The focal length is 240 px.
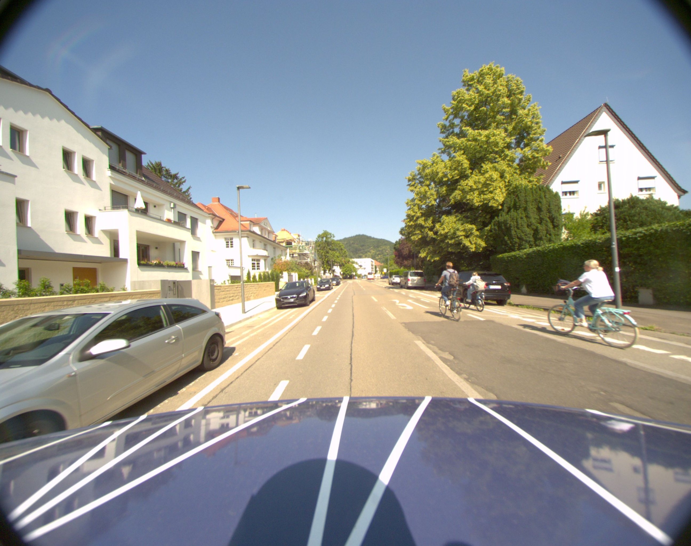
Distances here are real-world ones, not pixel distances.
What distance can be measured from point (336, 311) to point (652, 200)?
23.5 m

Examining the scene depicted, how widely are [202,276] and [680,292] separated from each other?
27.3 metres

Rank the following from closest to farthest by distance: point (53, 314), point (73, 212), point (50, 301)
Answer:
1. point (53, 314)
2. point (50, 301)
3. point (73, 212)

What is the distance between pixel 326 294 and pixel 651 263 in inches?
753

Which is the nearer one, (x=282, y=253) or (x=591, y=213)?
(x=591, y=213)

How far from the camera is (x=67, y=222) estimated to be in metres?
11.8

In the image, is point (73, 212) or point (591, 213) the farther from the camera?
point (591, 213)

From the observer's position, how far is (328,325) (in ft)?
27.3

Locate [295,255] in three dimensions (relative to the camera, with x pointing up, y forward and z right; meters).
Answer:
(5.19, 61.95, -13.19)

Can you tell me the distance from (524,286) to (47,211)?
980 inches

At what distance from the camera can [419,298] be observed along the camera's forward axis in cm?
1563

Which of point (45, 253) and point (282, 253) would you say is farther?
point (282, 253)

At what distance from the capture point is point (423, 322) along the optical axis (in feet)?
26.2

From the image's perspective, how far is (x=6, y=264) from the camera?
8.40 meters

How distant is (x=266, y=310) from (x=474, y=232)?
15.1 m

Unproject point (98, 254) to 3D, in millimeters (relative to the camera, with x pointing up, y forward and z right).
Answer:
(1142, 12884, -13182)

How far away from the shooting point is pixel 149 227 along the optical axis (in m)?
14.4

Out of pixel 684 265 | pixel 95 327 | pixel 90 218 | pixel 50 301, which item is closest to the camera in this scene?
pixel 95 327

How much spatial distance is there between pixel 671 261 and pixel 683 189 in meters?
23.1

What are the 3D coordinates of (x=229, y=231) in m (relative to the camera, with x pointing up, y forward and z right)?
(6.01, 32.90, -15.87)

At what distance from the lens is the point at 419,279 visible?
79.8ft

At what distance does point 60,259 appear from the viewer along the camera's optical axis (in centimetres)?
995

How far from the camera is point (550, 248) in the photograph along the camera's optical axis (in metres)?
12.6
